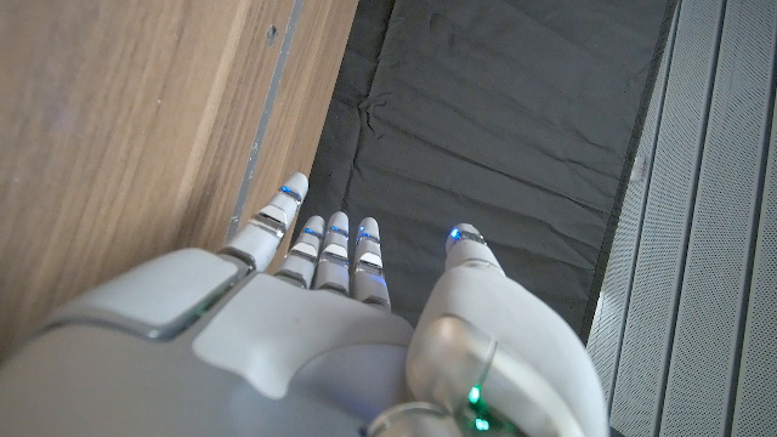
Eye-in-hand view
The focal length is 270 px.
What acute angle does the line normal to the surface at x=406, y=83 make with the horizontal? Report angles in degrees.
9
